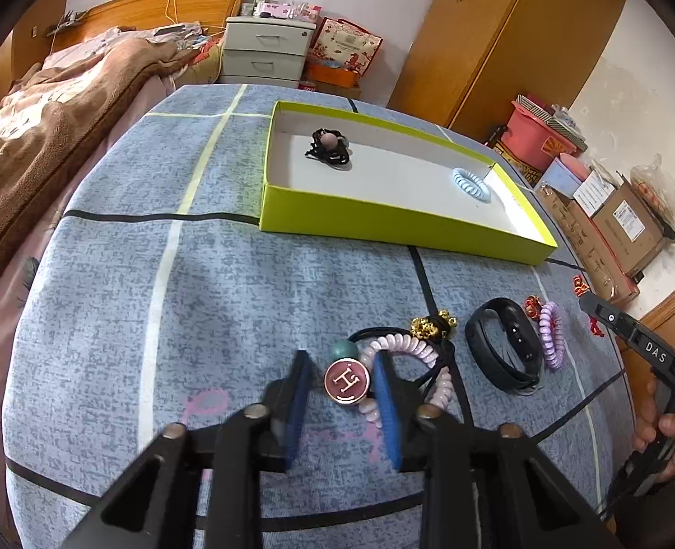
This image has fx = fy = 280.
Roughly how far is the surface at x=251, y=73 from the surface at x=360, y=235 in the actual scene? Measure in mm. Leave out the unit. 1289
Which object has the greater depth, the surface at x=394, y=103 or the surface at x=528, y=424? surface at x=394, y=103
Judging by depth only, is the surface at x=190, y=294 nearer to the viewer than the surface at x=360, y=235? (Y/N) Y
Distance of the surface at x=394, y=103 relative to the surface at x=528, y=424? Measure in mm. Leave out the unit. 1802
How far is the surface at x=395, y=219 from where the picture was taken? Measure in mm. Leave out the unit. 166
How far from the camera would you say the surface at x=251, y=73 is? Measure in mm. Leave out the unit. 994
